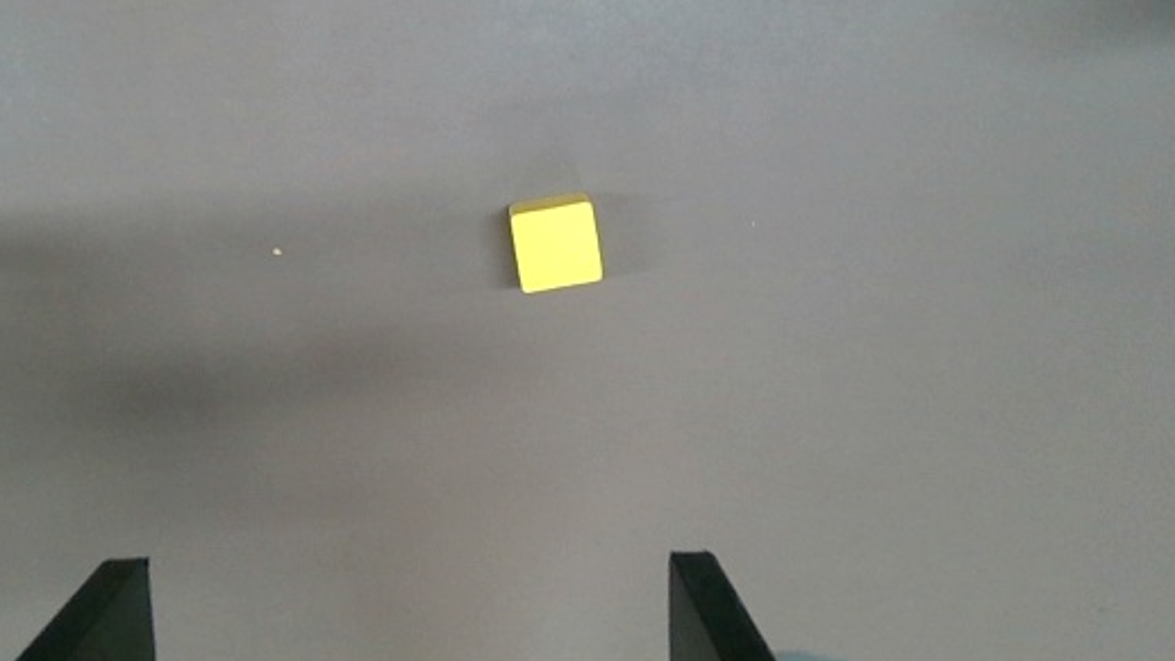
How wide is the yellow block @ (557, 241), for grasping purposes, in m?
0.051 m
